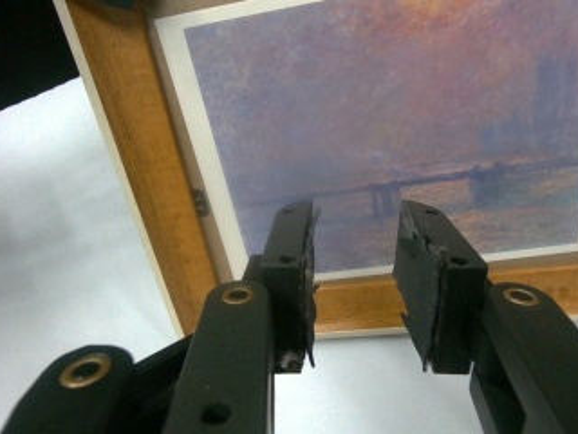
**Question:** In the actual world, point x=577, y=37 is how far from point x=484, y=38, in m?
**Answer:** The distance is about 0.034m.

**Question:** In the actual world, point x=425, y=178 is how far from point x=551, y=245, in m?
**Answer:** The distance is about 0.070m.

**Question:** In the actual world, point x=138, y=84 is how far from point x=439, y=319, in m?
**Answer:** The distance is about 0.150m.

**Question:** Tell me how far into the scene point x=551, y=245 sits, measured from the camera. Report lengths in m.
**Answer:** Point x=551, y=245 sits about 0.177m away.

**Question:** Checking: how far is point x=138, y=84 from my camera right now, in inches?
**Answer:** About 6.6in.

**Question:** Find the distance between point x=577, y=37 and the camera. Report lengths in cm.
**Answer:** Maybe 14.0cm.

